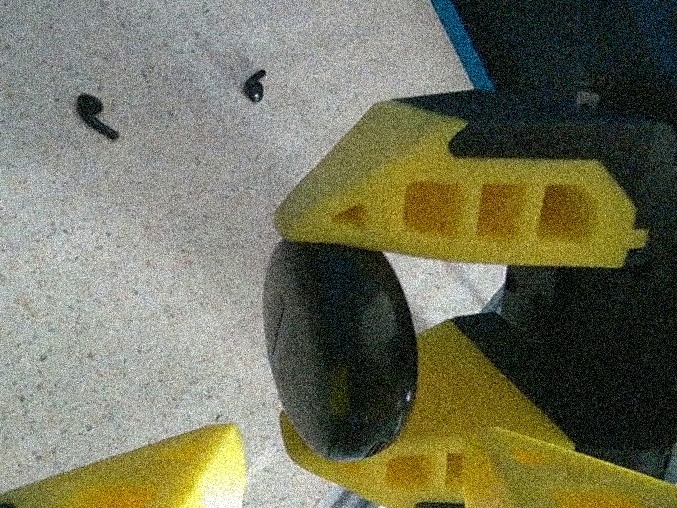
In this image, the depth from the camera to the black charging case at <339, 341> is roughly 3.5 in.
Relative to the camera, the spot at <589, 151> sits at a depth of 3.4 in.
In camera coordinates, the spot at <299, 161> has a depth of 17.2 in.
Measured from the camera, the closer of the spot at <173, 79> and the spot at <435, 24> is the spot at <173, 79>.
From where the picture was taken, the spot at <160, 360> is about 12.9 in away.
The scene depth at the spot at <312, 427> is 4.0 in.
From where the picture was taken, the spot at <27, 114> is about 12.3 in away.
